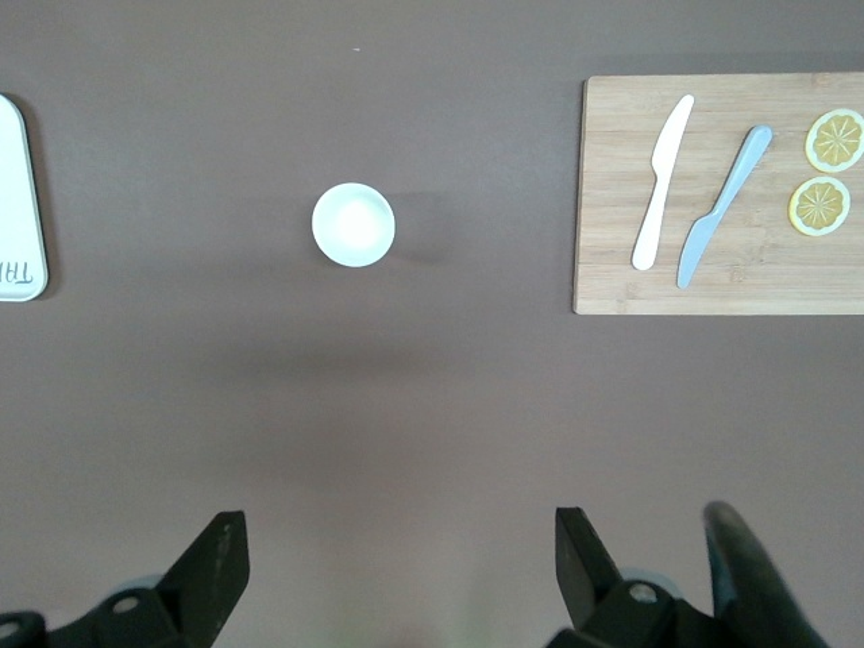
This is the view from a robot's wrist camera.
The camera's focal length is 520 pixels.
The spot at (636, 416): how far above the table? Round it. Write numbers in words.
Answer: zero centimetres
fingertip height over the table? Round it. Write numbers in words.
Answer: forty-two centimetres
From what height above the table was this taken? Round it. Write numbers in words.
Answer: fifty-six centimetres
